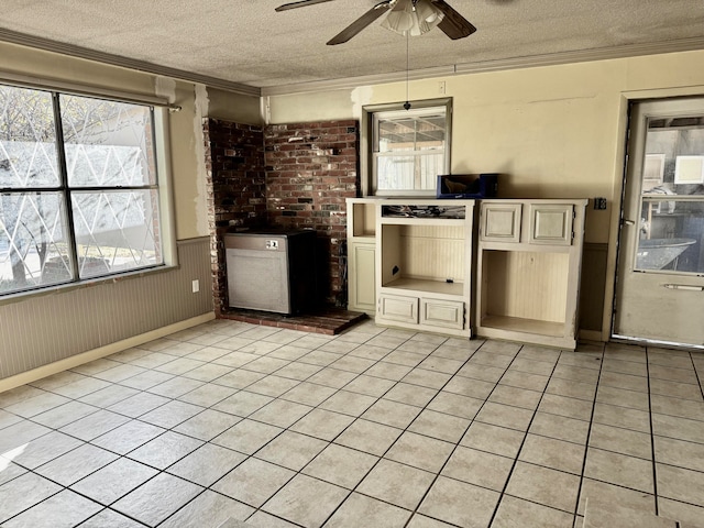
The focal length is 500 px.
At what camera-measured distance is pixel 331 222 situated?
5.46 meters

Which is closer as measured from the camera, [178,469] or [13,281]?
[178,469]

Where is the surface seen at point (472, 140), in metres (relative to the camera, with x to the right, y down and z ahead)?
(1.14, -1.17, 4.69)

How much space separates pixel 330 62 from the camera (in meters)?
4.39

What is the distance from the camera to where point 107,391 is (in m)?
3.53

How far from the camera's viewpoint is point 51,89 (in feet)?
12.1

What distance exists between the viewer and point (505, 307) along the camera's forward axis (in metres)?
4.81

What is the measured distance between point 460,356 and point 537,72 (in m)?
2.57

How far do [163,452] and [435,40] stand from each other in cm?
336

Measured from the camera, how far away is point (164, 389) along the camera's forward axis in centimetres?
353

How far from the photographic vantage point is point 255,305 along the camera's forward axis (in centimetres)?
521

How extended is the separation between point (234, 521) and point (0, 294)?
286 cm

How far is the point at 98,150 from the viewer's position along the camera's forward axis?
4.16m

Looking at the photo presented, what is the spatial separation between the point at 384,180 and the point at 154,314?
265 cm

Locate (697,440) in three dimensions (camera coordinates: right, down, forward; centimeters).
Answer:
(192, 98, 275)

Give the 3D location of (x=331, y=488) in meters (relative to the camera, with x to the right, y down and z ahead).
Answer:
(-0.10, 1.07, 2.35)

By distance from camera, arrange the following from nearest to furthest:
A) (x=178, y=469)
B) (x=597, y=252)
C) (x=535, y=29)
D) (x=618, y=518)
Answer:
(x=618, y=518)
(x=178, y=469)
(x=535, y=29)
(x=597, y=252)

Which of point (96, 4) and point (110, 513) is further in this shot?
point (96, 4)

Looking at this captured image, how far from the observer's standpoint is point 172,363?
4.06 meters

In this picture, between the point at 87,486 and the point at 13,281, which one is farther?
the point at 13,281

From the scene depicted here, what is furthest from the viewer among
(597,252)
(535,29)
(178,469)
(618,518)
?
(597,252)

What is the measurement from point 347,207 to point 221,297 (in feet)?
5.45

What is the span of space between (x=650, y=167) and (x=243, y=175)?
3.93 metres
